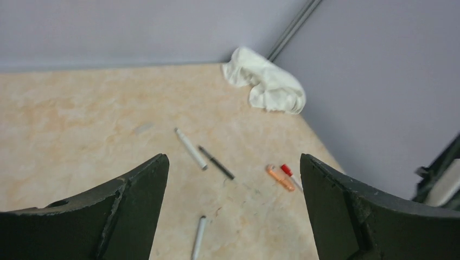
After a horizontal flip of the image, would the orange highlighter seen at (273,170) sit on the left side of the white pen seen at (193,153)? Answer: yes
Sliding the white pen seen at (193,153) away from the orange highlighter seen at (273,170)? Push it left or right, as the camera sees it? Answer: left
